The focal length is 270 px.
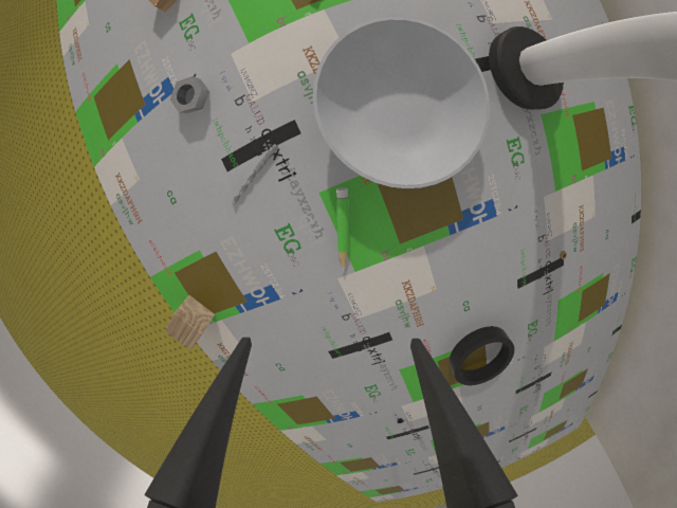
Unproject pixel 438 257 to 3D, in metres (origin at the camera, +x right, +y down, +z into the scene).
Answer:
(0.106, 0.004, 0.277)

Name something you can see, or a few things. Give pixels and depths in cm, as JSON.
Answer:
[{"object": "cube", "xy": [189, 322], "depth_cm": 27.3}, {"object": "nut", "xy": [182, 92], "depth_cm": 20.3}, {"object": "pen", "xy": [342, 224], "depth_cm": 25.4}, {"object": "bowl", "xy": [401, 102], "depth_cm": 21.3}]

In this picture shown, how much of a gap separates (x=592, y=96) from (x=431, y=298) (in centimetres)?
33.7

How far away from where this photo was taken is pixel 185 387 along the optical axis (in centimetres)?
136.6

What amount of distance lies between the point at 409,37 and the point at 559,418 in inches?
33.52

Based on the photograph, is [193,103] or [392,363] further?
[392,363]

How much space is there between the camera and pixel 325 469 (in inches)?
69.55

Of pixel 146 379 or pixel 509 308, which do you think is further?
pixel 146 379

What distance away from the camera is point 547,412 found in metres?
0.431

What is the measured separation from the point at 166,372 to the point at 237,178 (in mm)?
1629

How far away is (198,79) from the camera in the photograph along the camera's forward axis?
7.79 inches

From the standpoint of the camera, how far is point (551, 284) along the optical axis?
0.952ft

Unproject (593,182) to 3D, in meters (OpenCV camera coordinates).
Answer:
(0.327, -0.091, 0.232)

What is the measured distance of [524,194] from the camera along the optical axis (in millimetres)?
245

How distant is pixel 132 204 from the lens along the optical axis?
25.6cm

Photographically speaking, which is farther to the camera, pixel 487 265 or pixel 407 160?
pixel 487 265

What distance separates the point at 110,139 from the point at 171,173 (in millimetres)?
108

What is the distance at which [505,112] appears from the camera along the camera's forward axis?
21.3cm
